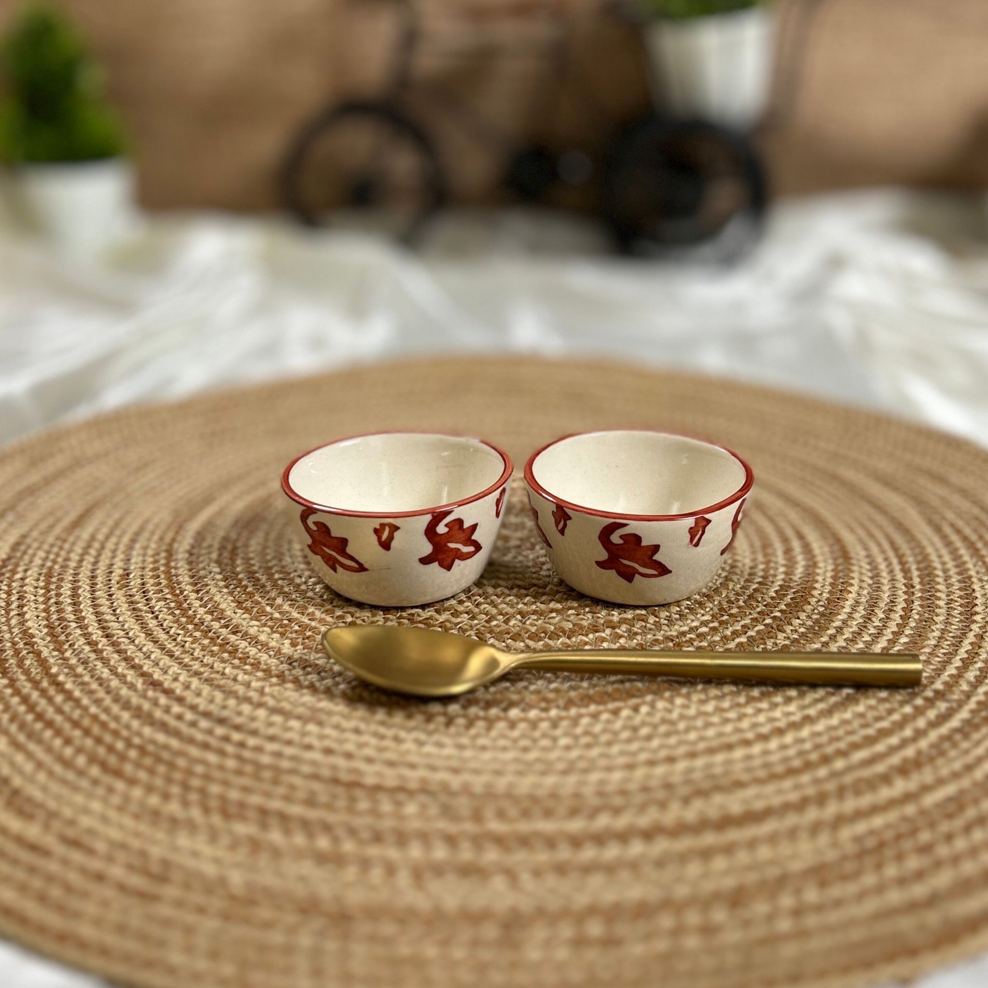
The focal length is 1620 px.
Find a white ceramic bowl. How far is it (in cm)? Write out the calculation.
Position in the image: (398, 513)
Edge pixels: (295, 517), (503, 507)
Apparent size = √((503 − 295)² + (517 − 507)²) = 208 px
True size ≈ 6.2 cm
Depth = focal length × true size ÷ apparent size = 1620 × 6.2 ÷ 208 = 48.3 cm
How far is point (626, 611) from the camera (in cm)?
48.1
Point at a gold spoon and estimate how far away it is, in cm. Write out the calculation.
Position in the image: (485, 664)
Edge pixels: (327, 649), (920, 674)
Apparent size = √((920 − 327)² + (674 − 649)²) = 594 px
True size ≈ 16.3 cm
Depth = focal length × true size ÷ apparent size = 1620 × 16.3 ÷ 594 = 44.5 cm
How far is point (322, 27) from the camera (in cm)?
114.5
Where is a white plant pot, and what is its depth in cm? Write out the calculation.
Position in the image: (77, 202)
Edge pixels: (13, 196), (135, 209)
Apparent size = √((135 − 13)² + (209 − 196)²) = 123 px
True size ≈ 7.9 cm
Depth = focal length × true size ÷ apparent size = 1620 × 7.9 ÷ 123 = 104.0 cm
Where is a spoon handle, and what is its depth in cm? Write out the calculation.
Position in the image: (740, 666)
Edge pixels: (512, 663), (921, 672)
Apparent size = √((921 − 512)² + (672 − 663)²) = 409 px
True size ≈ 11.3 cm
Depth = focal length × true size ÷ apparent size = 1620 × 11.3 ÷ 409 = 44.8 cm
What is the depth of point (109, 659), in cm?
46.3
